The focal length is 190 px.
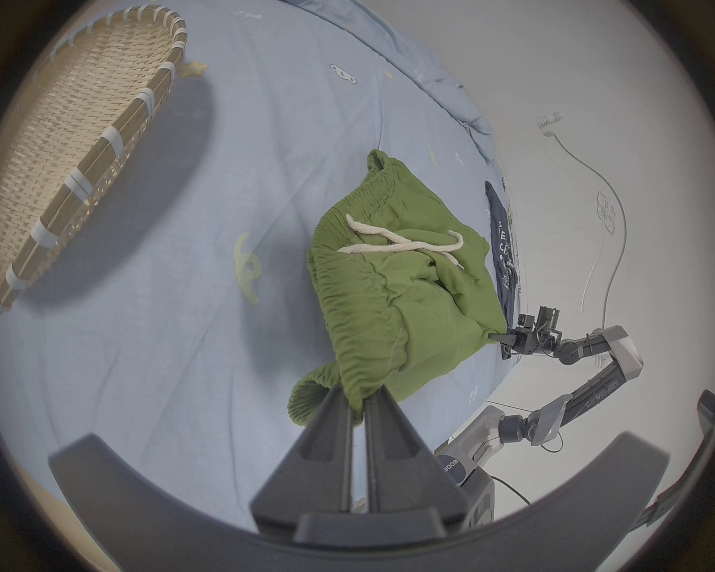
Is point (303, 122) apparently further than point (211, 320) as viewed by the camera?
Yes

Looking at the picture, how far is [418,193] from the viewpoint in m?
0.237

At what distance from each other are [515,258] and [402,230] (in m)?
0.985

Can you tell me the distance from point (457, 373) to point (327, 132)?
0.445m

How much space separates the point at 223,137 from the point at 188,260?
4.45 inches

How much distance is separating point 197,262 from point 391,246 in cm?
16.5

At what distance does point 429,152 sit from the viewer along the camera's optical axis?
341 mm

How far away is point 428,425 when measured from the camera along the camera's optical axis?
26.5cm

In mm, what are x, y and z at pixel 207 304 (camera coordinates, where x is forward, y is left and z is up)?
(117, 107, -13)

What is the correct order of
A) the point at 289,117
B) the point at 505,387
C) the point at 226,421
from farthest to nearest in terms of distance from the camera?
the point at 505,387
the point at 289,117
the point at 226,421

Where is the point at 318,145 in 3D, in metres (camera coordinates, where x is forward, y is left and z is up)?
(0.180, 0.042, 0.154)

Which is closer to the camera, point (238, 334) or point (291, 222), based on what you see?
point (238, 334)

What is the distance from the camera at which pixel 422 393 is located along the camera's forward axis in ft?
0.854

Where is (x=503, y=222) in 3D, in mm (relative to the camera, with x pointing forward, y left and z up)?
(639, -589, 255)

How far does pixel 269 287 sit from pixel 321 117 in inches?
8.25

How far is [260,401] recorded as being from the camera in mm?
132

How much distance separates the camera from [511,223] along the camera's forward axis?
87.8 centimetres

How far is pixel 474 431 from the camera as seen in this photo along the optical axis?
372 millimetres

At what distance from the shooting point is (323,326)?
6.77 inches

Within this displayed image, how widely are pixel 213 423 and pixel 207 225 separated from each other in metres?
0.153

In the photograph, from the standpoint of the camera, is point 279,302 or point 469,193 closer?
point 279,302

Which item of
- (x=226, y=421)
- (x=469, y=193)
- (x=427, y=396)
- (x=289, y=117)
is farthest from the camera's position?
(x=469, y=193)

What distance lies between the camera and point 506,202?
0.865 metres
